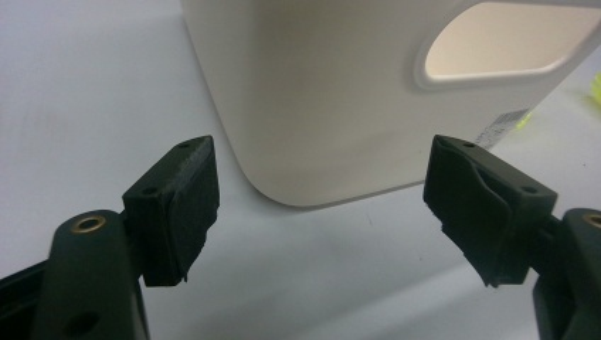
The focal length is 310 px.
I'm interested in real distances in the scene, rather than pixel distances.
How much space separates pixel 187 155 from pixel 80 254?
0.128 ft

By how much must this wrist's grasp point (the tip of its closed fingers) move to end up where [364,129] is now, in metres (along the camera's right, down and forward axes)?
(0.020, -0.011, 0.011)

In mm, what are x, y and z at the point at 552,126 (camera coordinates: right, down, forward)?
(236, -41, 286)

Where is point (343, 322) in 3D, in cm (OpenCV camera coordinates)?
(1.8, 6.5, 13.0)

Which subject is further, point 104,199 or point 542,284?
point 104,199

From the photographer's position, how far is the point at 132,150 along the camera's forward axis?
16.5 centimetres

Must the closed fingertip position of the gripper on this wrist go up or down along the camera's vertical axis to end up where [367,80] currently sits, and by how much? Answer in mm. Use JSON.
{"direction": "up", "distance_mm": 24}

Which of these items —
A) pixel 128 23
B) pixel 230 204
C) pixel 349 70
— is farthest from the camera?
pixel 128 23

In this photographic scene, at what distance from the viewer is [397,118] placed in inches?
4.66

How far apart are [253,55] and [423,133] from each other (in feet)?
0.261

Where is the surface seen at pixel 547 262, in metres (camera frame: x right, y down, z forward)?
(0.058, 0.022, 0.071)

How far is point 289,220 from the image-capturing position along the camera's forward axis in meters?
0.157

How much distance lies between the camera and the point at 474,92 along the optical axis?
120 mm

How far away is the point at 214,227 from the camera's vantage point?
0.146m

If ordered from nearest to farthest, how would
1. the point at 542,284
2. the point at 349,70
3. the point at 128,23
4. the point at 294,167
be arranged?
the point at 542,284 → the point at 349,70 → the point at 294,167 → the point at 128,23

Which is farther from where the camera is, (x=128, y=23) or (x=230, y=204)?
(x=128, y=23)

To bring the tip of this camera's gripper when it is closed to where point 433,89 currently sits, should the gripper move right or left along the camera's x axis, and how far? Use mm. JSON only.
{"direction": "right", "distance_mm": 43}

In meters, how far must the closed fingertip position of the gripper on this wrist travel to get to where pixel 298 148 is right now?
0.013

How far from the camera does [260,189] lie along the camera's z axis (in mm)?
152

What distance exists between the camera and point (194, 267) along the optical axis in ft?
0.432

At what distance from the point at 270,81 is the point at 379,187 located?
98 millimetres

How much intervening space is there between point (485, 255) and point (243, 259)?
0.096 m

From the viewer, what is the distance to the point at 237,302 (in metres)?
0.126

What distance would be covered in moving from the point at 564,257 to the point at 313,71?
0.076 meters

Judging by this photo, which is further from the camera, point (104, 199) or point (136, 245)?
point (104, 199)

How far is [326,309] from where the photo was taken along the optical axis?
0.132 m

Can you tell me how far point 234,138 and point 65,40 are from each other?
0.537ft
